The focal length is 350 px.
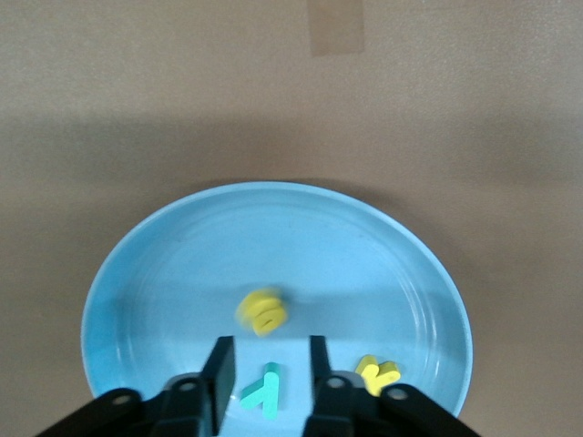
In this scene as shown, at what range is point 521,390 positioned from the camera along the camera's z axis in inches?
8.12

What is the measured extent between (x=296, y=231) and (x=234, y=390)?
107 millimetres

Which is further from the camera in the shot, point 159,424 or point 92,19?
point 92,19

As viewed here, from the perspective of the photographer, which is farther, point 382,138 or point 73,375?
point 73,375

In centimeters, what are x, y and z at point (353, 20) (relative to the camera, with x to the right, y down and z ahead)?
(2.6, -8.7, 15.1)

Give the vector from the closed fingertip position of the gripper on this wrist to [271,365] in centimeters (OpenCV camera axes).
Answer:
(-0.2, 1.9, 3.5)

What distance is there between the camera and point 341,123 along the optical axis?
164mm

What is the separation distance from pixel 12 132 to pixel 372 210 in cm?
17.7

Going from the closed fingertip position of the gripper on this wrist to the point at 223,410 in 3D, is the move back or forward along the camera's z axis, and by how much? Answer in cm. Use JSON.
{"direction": "back", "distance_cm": 3.0}

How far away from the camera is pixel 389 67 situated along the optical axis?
156mm

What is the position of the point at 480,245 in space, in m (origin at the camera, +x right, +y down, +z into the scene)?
(0.095, 0.012, 0.180)

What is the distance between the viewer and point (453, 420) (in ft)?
0.32

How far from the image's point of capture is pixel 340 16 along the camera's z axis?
0.15 m

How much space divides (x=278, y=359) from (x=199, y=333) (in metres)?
0.05

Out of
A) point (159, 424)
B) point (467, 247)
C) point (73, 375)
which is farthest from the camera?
point (73, 375)

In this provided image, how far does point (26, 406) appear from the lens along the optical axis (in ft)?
0.73

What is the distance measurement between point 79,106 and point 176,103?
0.05 meters

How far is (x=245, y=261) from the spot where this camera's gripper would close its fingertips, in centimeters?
4.8

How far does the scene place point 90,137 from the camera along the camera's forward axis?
0.17 meters

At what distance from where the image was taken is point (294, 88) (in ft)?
0.53

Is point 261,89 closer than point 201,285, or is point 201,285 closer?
point 261,89

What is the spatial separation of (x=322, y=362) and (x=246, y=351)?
77 millimetres

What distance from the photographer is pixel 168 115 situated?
16.6 centimetres

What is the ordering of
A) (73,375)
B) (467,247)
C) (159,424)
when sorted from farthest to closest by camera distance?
(73,375) → (467,247) → (159,424)

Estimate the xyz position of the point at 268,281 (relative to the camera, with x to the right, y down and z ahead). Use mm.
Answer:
(-14, 31, 185)

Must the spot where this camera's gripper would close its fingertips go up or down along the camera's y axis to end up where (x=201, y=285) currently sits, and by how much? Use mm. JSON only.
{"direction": "up", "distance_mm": 29}

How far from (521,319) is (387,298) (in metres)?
0.08
